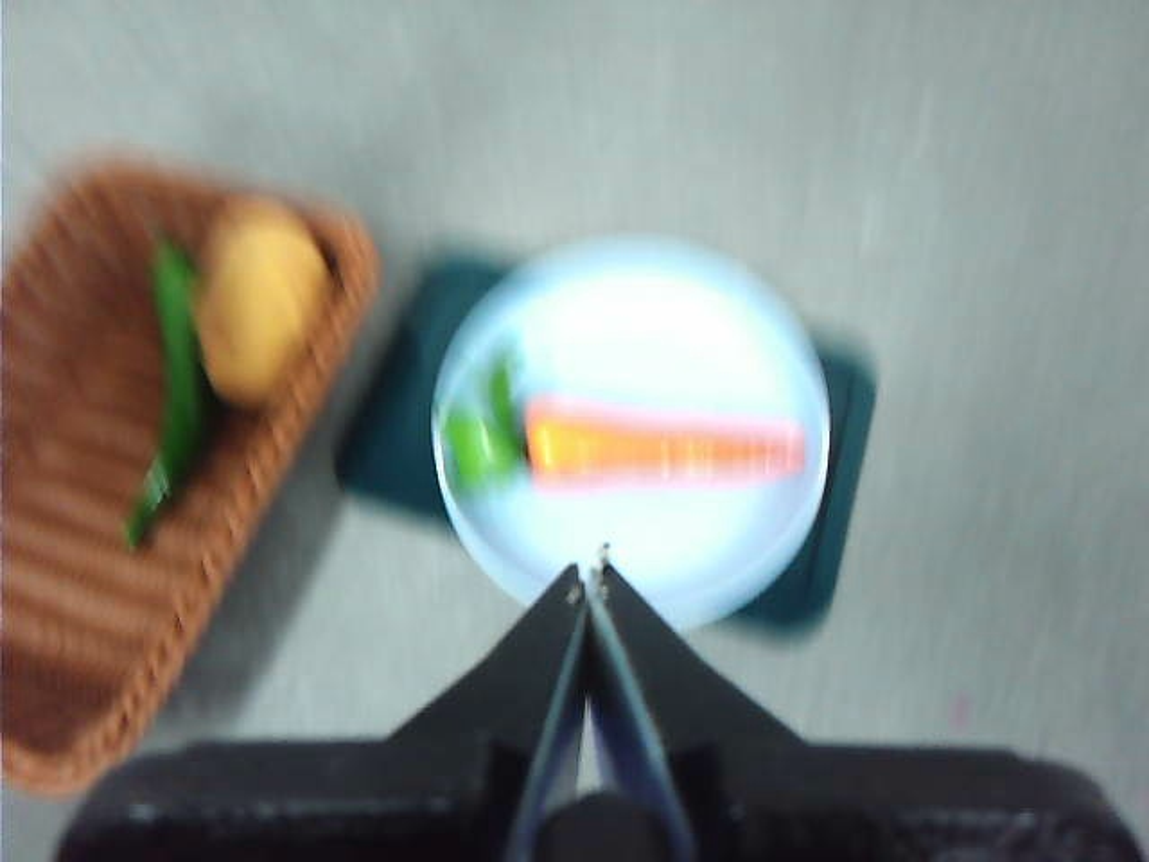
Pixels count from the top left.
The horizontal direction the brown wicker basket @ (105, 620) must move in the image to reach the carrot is right.
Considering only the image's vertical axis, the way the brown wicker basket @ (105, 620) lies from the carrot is down.
